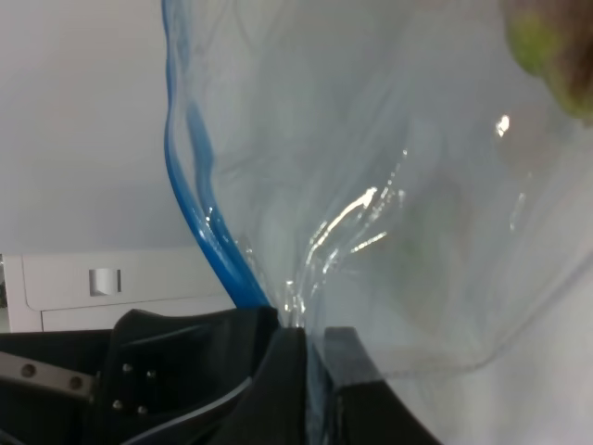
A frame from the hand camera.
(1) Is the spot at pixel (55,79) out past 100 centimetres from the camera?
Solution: no
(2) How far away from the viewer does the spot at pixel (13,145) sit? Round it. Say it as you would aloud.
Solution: eighty-three centimetres
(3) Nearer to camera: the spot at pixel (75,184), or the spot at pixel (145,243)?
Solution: the spot at pixel (75,184)
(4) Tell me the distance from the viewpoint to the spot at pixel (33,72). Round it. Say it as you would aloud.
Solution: seventy-six centimetres
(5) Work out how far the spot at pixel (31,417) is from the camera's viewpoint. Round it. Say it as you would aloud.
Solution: eight centimetres
